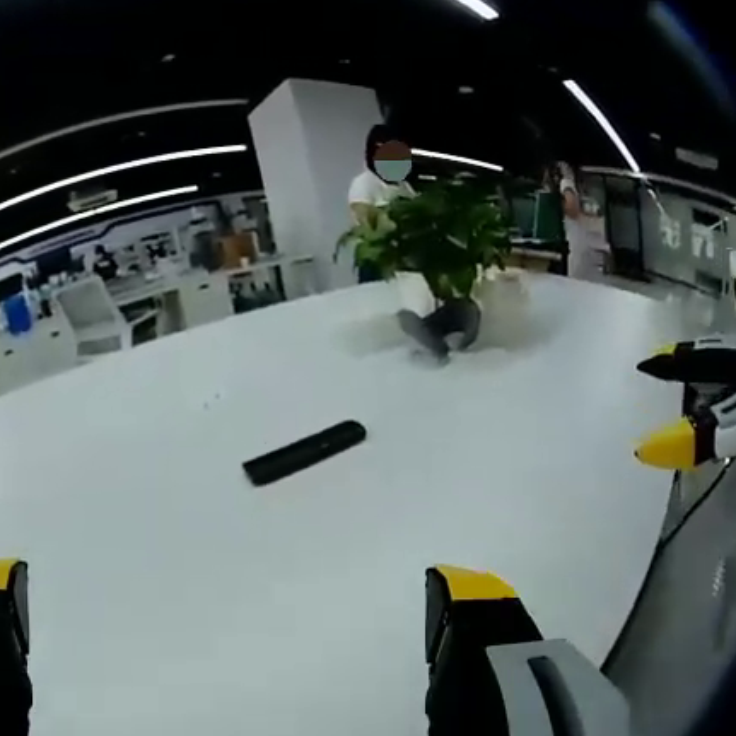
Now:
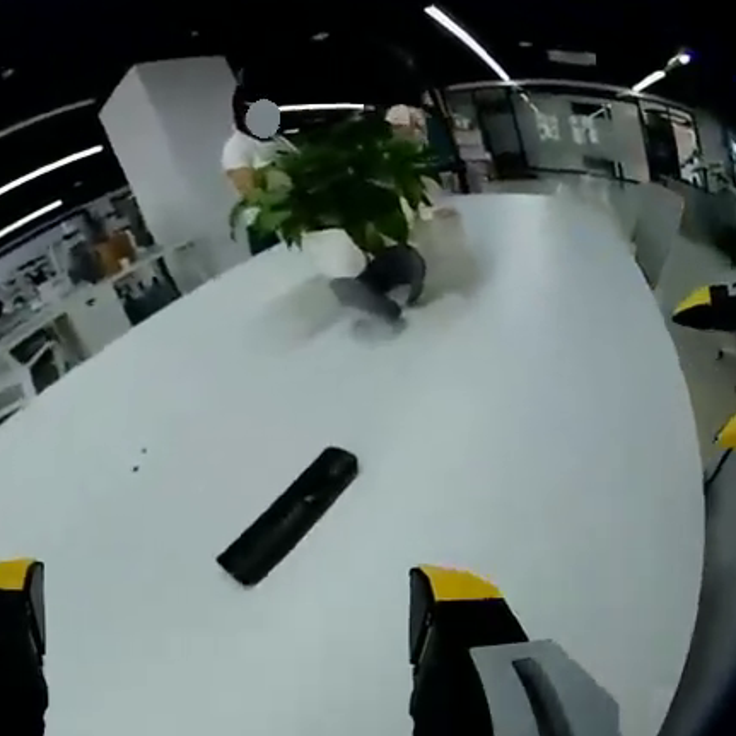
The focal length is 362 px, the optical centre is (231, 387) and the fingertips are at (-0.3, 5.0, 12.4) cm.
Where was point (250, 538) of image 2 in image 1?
[273, 456]
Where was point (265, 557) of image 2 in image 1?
[278, 470]
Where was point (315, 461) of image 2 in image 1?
[335, 425]
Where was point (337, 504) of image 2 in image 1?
[342, 454]
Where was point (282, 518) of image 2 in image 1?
[299, 450]
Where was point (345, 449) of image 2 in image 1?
[361, 424]
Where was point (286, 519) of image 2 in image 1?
[302, 452]
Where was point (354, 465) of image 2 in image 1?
[363, 435]
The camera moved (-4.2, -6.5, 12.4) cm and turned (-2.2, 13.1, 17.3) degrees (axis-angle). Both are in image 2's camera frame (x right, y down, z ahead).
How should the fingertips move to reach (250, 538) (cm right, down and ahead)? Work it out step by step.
In image 1: (273, 456)
Lens distortion: too large to triangulate
Depth ≈ 28.6 cm
Right of the camera ≈ 1.6 cm
Down from the camera ≈ 12.7 cm
From the fingertips = (right, down, depth) − fingertips = (1.6, 12.7, 28.6) − (-0.3, 5.0, 12.4) = (1.9, 7.7, 16.2) cm
If I closed now, would that point be between the fingertips? no
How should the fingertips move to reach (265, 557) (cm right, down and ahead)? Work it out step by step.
In image 1: (278, 470)
Lens distortion: too large to triangulate
Depth ≈ 26.9 cm
Right of the camera ≈ 2.7 cm
Down from the camera ≈ 13.7 cm
From the fingertips = (right, down, depth) − fingertips = (2.7, 13.7, 26.9) − (-0.3, 5.0, 12.4) = (3.0, 8.7, 14.5) cm
If I closed now, would that point be between the fingertips? no
